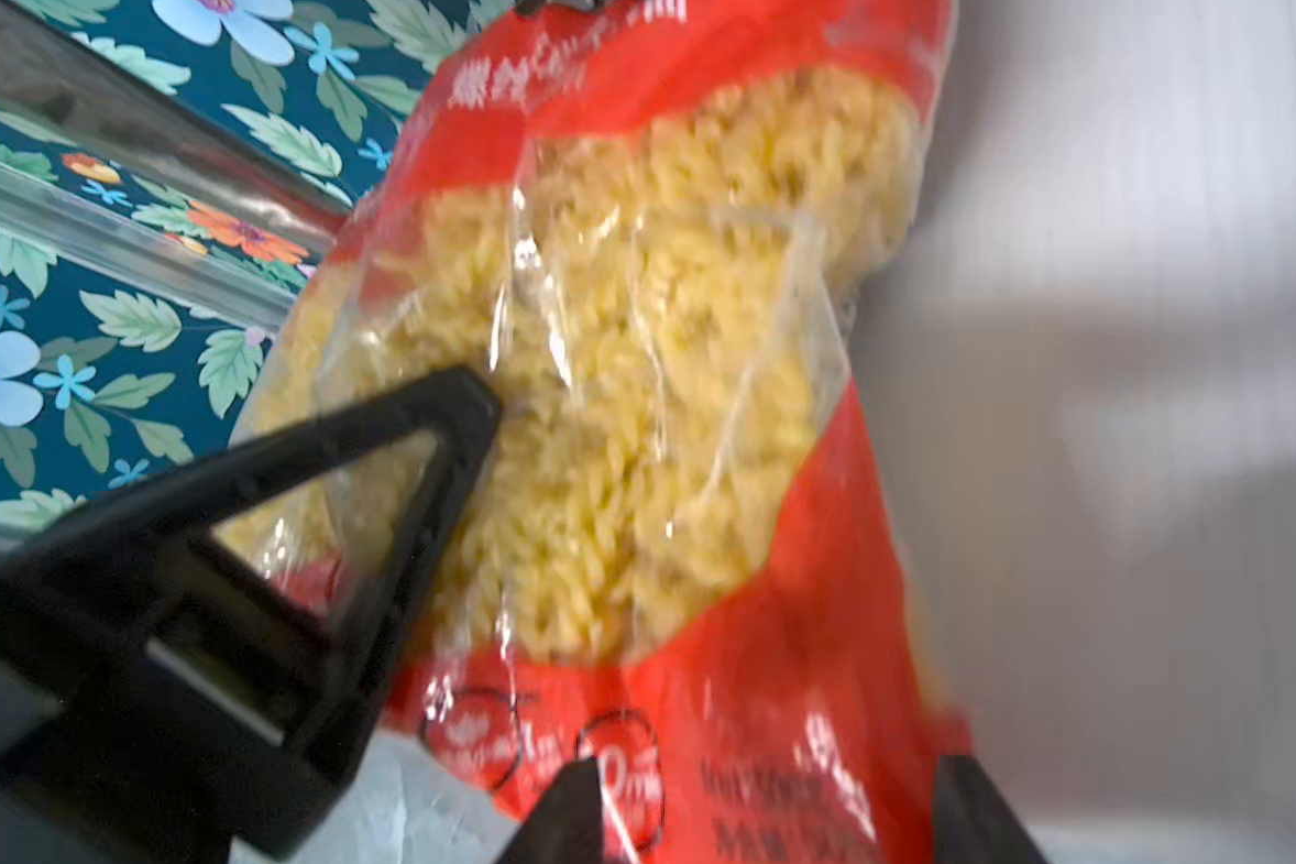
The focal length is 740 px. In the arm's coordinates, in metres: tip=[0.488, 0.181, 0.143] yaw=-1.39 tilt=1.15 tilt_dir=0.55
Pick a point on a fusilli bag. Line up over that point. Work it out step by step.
Fusilli bag: pixel (626, 226)
Going straight down, the gripper lands at: (1070, 819)
Error right in the image: about -0.027 m
Error up in the image: about 0.098 m
Image right, in the arm's axes = (cos(yaw), sin(yaw)) = (cos(-1.39), sin(-1.39)) = (0.180, -0.984)
Image up, in the arm's axes = (-sin(yaw), cos(yaw)) = (0.984, 0.180)
Move = error right * image right + error up * image up = -0.027 * (0.180, -0.984) + 0.098 * (0.984, 0.180) = (0.092, 0.044) m
Target = tip + move = (0.488, 0.181) + (0.092, 0.044) = (0.580, 0.225) m
Distance to move = sqrt(0.092^2 + 0.044^2) = 0.102 m
Lined up before the move (within 0.02 m)? 0.102 >= 0.02, so no
